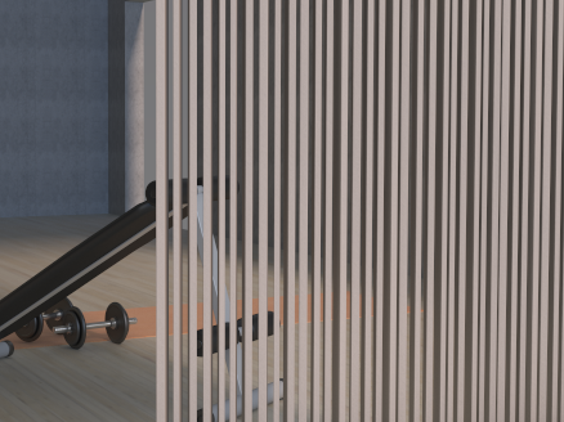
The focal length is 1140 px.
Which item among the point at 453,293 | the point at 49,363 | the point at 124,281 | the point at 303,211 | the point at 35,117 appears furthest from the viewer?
the point at 35,117

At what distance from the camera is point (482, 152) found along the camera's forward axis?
240cm

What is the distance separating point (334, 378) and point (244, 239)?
362 mm

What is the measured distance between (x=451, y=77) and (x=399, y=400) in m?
0.67

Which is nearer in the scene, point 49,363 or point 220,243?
point 220,243

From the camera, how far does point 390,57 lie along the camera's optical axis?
2278 mm

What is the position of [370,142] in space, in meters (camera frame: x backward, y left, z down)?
(-2.25, -0.17, -0.14)

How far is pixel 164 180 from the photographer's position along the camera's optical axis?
204cm

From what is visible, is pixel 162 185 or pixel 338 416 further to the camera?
pixel 338 416

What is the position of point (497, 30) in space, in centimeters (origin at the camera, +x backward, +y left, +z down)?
(-239, -45, -38)

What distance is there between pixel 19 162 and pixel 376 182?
8.98 metres

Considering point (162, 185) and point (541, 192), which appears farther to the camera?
point (541, 192)

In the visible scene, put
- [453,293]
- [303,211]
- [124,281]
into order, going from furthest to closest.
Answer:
[124,281]
[453,293]
[303,211]

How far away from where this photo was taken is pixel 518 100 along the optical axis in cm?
243

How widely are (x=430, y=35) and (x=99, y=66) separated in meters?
9.16

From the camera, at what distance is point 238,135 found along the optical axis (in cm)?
879

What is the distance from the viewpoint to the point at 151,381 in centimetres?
409

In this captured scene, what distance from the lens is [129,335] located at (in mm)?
4947

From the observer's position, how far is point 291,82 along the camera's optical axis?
7.08 feet

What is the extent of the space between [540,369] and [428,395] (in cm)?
30

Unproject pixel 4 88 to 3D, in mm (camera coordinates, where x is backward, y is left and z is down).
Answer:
(-10715, 2627, -1164)

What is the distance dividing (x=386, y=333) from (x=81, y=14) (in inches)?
363

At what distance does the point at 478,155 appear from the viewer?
7.83ft
